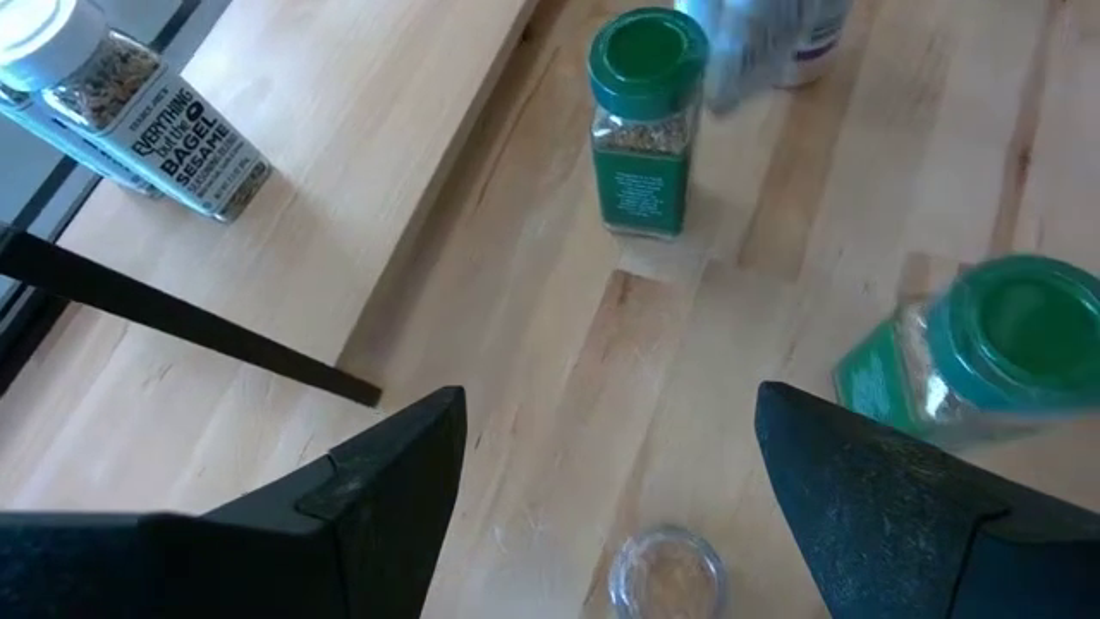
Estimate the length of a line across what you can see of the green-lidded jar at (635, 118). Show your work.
Actual span ≈ 4.0 cm
Opposite edges: (594, 113), (696, 127)
Span in the image = √((696 - 594)² + (127 - 113)²) = 103 px
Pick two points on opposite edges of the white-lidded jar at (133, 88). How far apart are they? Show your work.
Actual span ≈ 4.4 cm
Opposite edges: (96, 144), (157, 54)
Span in the image = √((157 - 96)² + (144 - 54)²) = 109 px
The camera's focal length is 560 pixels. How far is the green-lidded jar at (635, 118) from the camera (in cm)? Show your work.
Distance = focal length × actual span / span in the image = 560 × 4.0 / 103 = 21.7 cm
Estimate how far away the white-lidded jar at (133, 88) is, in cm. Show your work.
Distance = focal length × actual span / span in the image = 560 × 4.4 / 109 = 22.6 cm
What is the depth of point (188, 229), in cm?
29.1
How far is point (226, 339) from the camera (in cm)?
18.5
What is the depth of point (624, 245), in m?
0.295
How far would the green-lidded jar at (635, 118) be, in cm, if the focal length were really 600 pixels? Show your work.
Distance = focal length × actual span / span in the image = 600 × 4.0 / 103 = 23.3 cm
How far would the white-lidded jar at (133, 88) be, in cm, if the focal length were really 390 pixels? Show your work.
Distance = focal length × actual span / span in the image = 390 × 4.4 / 109 = 15.7 cm
